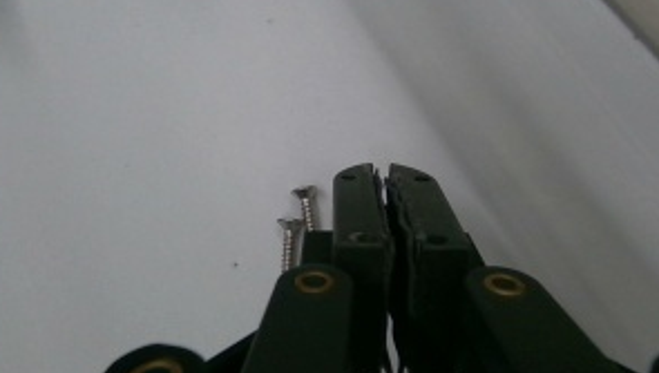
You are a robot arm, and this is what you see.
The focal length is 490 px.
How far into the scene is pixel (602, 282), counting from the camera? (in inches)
I'd say 4.6 in.
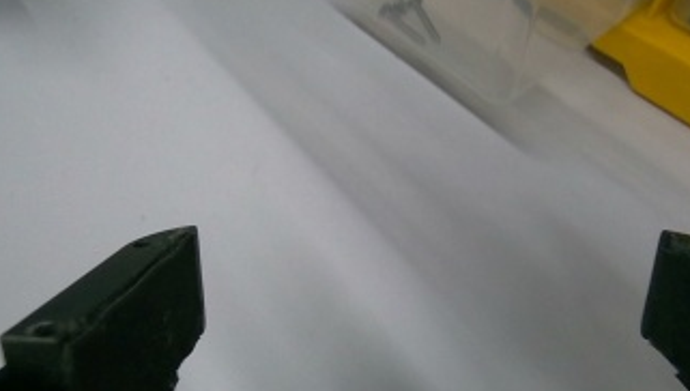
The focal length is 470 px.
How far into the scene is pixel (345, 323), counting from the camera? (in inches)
I'd say 5.9 in.
